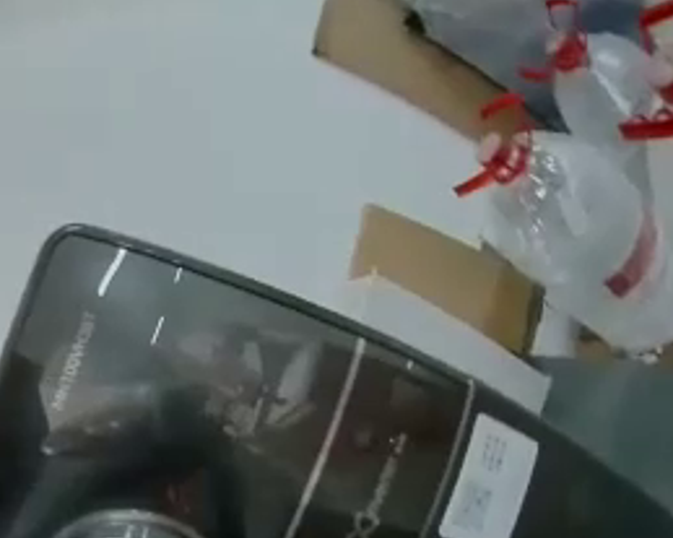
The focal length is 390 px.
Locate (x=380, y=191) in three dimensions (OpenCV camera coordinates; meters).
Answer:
(0.112, -0.192, 1.093)

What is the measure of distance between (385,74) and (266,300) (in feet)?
4.001

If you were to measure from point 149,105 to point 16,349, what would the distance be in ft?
3.212

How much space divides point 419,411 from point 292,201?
895 mm

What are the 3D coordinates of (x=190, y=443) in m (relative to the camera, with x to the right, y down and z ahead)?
(-0.037, 0.046, 0.095)

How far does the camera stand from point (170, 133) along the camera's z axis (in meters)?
0.905

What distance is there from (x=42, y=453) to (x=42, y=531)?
1.05 inches

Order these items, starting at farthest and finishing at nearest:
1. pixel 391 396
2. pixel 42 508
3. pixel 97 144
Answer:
pixel 97 144 > pixel 391 396 > pixel 42 508

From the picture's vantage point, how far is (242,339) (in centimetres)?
11.0

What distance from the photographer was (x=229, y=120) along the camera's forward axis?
0.972 metres

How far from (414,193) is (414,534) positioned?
106.9 cm

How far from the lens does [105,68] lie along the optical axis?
88.2 centimetres

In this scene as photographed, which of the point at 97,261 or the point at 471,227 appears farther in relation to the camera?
the point at 471,227

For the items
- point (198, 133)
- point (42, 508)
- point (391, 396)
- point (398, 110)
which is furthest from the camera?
point (398, 110)

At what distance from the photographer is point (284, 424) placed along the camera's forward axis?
4.20 inches

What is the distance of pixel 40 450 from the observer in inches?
3.07

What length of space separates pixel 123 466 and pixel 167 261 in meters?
0.062

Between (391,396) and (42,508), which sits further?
(391,396)

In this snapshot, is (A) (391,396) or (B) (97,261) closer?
(B) (97,261)

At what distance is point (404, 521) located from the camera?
0.369 feet

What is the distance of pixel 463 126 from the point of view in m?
1.266

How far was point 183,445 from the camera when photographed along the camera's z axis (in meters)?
0.094

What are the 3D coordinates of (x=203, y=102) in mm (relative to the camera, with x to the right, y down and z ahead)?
(-285, -418, 958)
